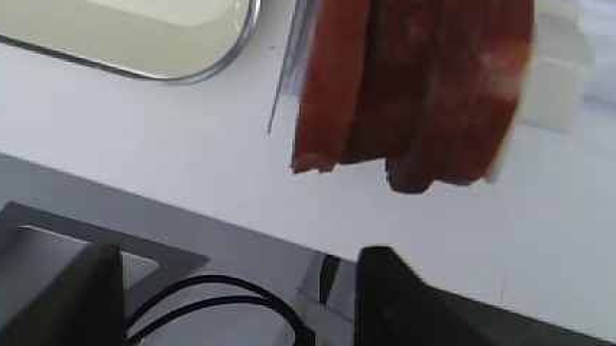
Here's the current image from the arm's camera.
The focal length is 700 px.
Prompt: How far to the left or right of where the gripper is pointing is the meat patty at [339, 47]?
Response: About 2.2 cm to the right.

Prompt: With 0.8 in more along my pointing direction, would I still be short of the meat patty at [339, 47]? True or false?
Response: True.

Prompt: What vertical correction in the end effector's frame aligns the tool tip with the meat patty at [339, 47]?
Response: Go 3.0 cm up.

